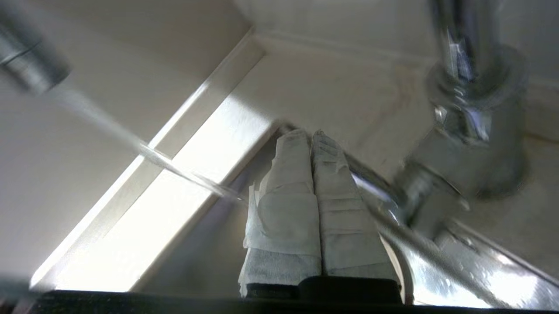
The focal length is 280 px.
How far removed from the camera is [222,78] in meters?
0.489

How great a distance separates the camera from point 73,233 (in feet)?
1.607

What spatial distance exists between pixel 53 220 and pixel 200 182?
0.921 ft

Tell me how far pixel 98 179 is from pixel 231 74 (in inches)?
11.44

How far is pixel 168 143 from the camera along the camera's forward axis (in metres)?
0.490

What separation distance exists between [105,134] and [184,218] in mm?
201

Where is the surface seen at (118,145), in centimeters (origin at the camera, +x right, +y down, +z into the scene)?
(-27.2, -2.3, 46.5)

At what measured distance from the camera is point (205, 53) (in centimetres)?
46.9

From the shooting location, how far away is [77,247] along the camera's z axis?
49.0cm

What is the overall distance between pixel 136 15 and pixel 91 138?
201 millimetres

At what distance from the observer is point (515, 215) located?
202 mm

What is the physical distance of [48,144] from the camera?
1.360 ft

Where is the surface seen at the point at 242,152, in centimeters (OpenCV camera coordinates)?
(-5.4, -0.8, 38.8)

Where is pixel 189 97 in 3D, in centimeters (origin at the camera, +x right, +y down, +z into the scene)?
(-16.1, -10.8, 48.9)

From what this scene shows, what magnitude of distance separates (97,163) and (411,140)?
47.2 centimetres

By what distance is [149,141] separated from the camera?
48.8 cm

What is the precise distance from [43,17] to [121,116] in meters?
0.154

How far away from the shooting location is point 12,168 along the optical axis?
40.6 centimetres
